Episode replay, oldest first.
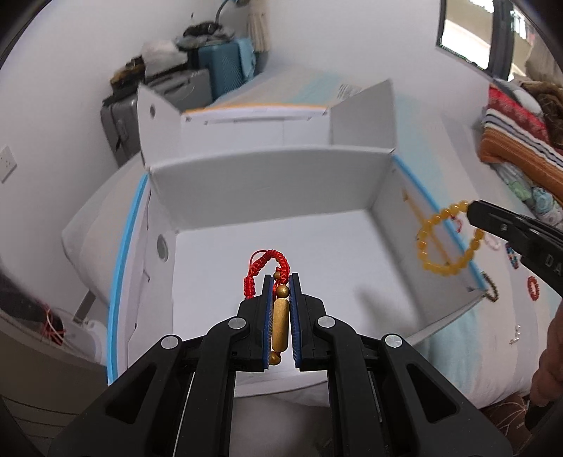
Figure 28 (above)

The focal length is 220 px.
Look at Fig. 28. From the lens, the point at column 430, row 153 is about 56.8 cm away.
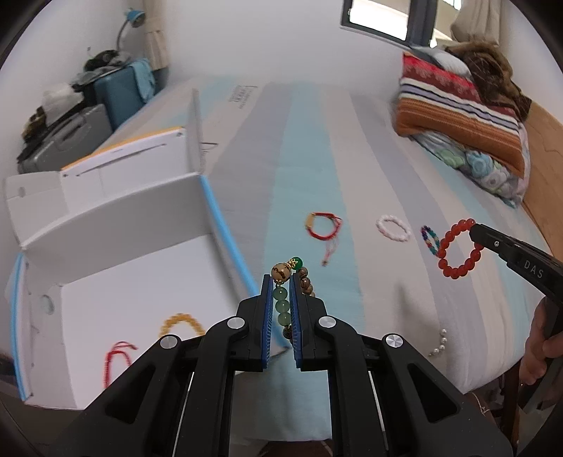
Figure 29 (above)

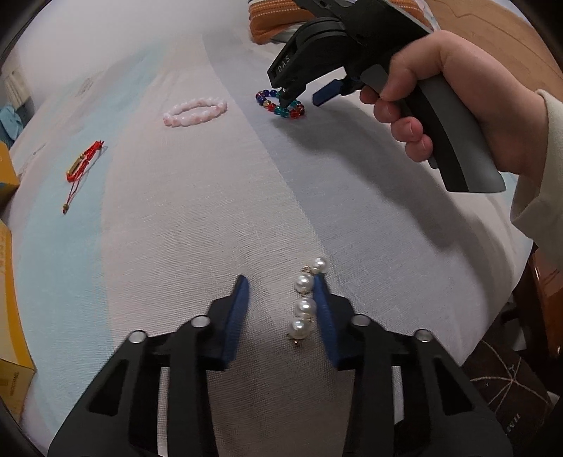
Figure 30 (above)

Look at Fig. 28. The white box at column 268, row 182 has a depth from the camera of 27.6 cm.
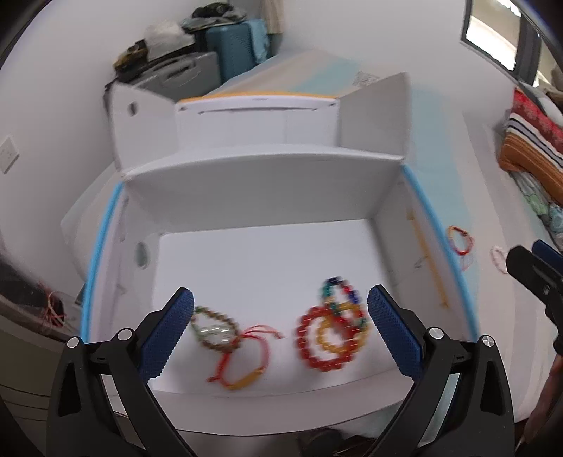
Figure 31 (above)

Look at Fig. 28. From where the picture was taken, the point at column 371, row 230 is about 32.9 cm away.
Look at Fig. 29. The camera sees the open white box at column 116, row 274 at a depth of 27.2 cm.
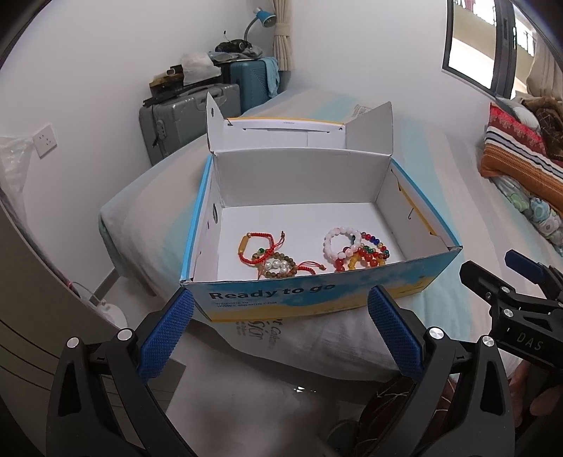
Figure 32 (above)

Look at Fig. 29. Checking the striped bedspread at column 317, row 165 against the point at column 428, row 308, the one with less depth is the point at column 428, row 308.
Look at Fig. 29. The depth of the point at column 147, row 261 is 29.7 cm.
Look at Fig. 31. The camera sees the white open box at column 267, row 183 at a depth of 24.0 cm.
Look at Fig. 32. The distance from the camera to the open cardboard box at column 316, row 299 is 23.0 cm.
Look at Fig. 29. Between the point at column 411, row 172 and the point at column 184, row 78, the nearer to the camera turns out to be the point at column 411, row 172.
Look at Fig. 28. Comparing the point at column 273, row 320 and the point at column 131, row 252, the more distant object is the point at column 131, row 252.
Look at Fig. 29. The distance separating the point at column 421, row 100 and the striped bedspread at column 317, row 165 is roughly 63.3 cm.
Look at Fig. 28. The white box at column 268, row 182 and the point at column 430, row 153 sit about 63.2 cm from each other.
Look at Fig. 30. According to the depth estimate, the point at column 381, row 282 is 11.9 cm from the camera.
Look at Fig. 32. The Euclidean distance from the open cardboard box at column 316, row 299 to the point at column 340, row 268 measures 10.6 cm.
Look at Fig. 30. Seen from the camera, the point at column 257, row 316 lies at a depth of 10.7 cm.
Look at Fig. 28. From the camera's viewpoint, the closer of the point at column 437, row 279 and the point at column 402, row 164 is the point at column 437, row 279.
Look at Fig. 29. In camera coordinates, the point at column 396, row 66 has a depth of 80.2 cm.
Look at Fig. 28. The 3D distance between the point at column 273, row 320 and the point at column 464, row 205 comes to 16.4 cm.
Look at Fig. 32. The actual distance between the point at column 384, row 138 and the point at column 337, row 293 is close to 33.8 cm.
